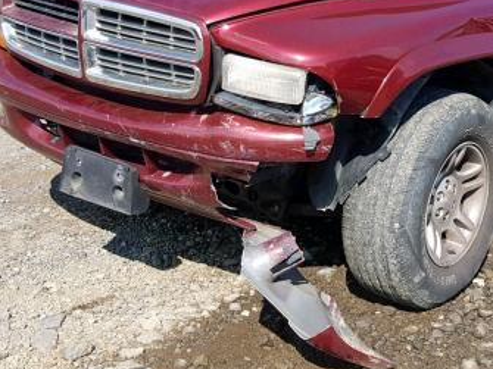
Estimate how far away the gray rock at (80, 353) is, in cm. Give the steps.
Opposite edges: (62, 357), (93, 344)
True size ≈ 11.6 cm
Size in the image = √((93 − 62)² + (357 − 344)²) = 34 px
Focal length ≈ 950 px
Distance = focal length × true size / size in the image = 950 × 11.6 / 34 = 324.1 cm
